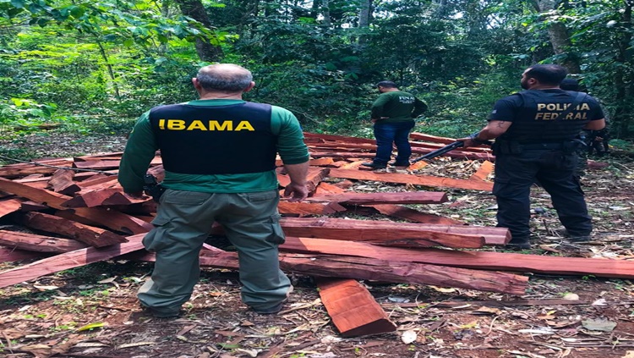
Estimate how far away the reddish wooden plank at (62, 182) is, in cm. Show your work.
Edges: (49, 186), (79, 186)
True span: about 32.8 cm
Span in the image = 79 - 49 = 30 px
Focal length: about 460 px
Distance = focal length * true span / span in the image = 460 * 32.8 / 30 = 502.9 cm
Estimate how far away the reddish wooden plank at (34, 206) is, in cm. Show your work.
Edges: (20, 207), (49, 207)
True span: about 29.6 cm
Span in the image = 49 - 20 = 29 px
Distance = focal length * true span / span in the image = 460 * 29.6 / 29 = 469.5 cm
